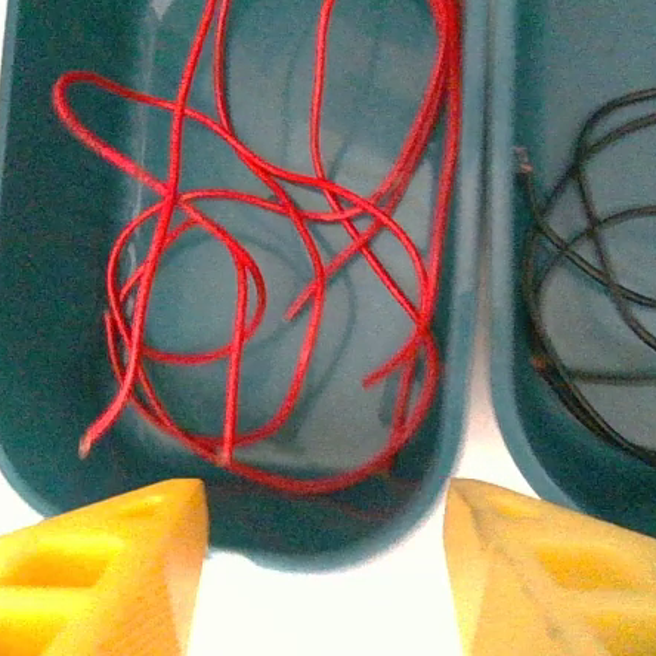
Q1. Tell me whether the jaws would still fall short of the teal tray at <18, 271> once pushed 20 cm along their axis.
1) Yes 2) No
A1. 2

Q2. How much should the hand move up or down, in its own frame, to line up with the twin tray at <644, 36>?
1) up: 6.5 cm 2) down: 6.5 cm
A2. 1

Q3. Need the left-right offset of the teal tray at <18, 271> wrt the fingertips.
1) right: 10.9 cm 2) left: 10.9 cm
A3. 2

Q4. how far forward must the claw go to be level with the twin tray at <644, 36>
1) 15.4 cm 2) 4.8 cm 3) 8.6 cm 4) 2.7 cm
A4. 1

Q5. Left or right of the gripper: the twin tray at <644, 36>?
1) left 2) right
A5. 2

